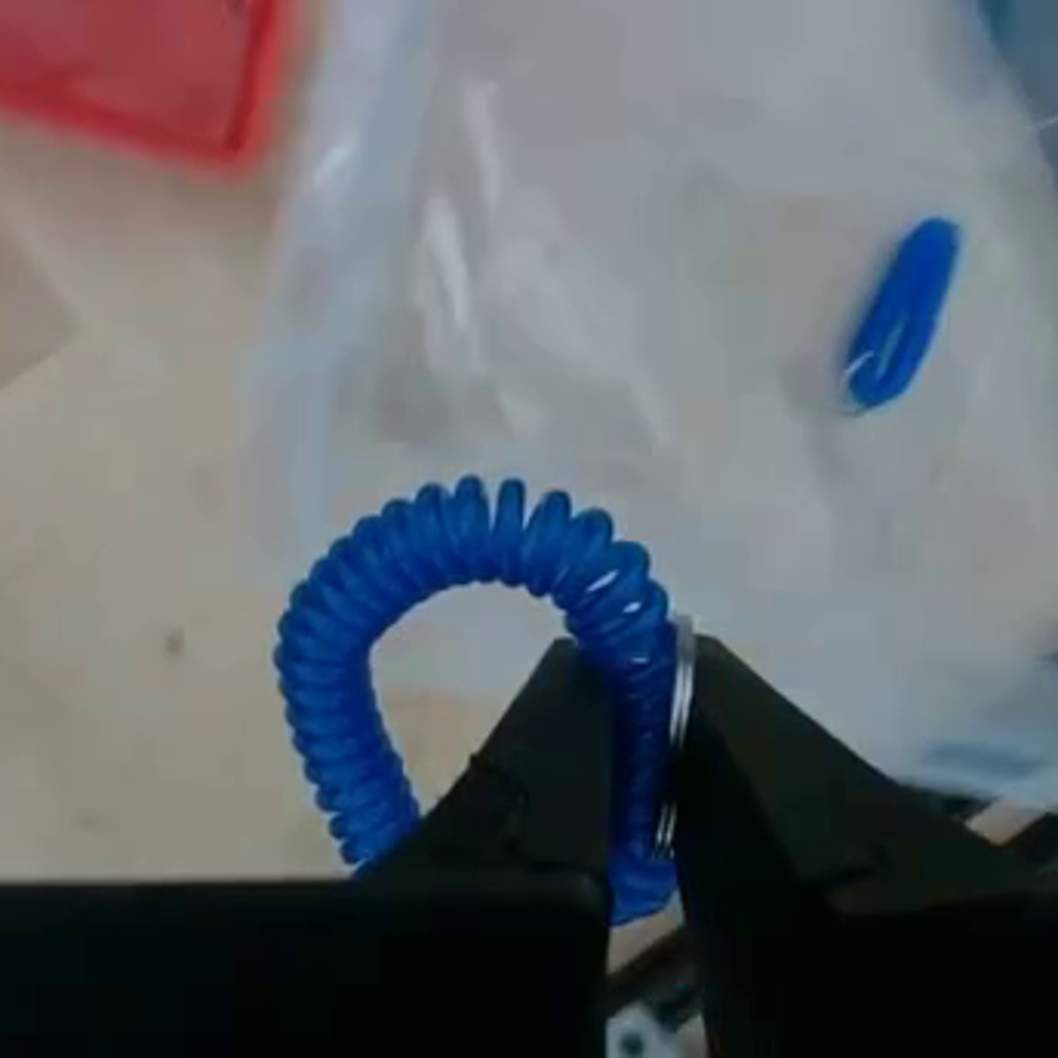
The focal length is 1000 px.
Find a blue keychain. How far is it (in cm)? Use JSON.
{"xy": [902, 318], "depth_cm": 34.0}
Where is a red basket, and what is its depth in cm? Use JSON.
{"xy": [109, 41], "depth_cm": 28.5}
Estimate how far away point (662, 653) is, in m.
0.10
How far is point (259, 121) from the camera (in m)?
0.30
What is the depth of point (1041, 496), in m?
0.37
